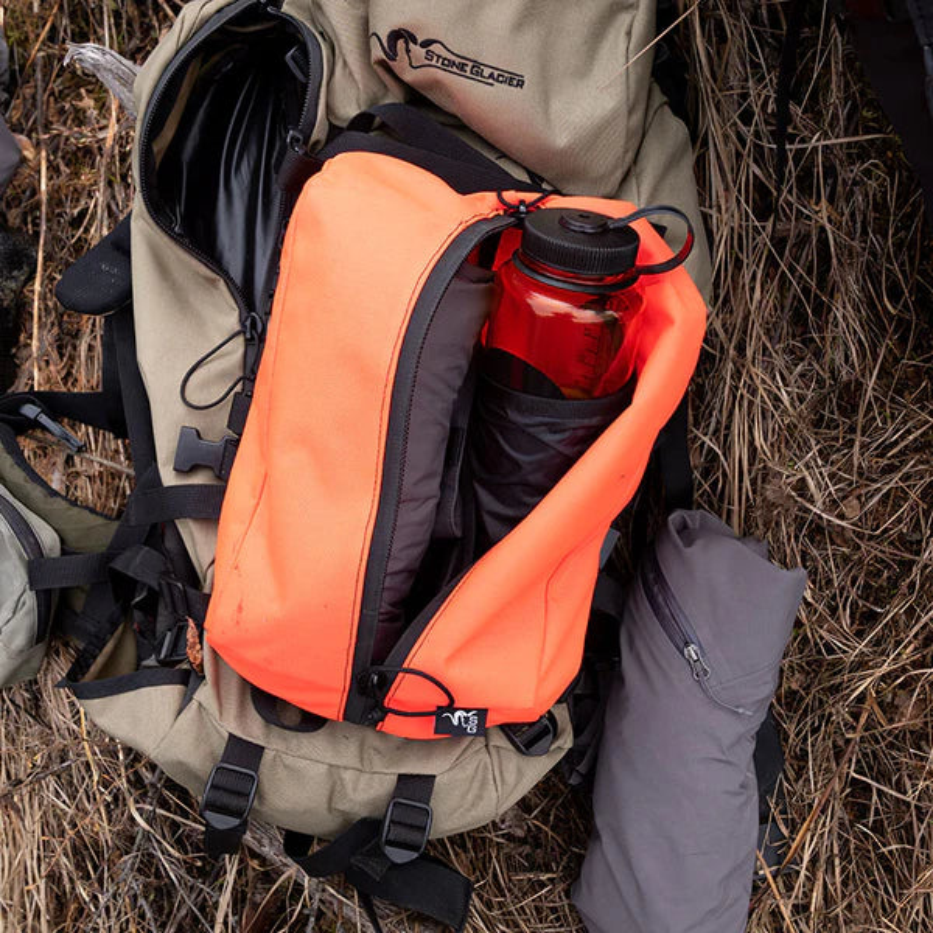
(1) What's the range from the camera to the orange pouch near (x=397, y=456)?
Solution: 0.721 m.
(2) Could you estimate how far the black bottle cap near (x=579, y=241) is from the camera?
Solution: 0.689 m.
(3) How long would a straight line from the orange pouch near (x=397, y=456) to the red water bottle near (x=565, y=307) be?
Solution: 0.124 m.
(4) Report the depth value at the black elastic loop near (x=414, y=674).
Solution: 0.743 m.
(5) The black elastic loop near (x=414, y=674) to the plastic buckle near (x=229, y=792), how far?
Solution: 0.149 m.
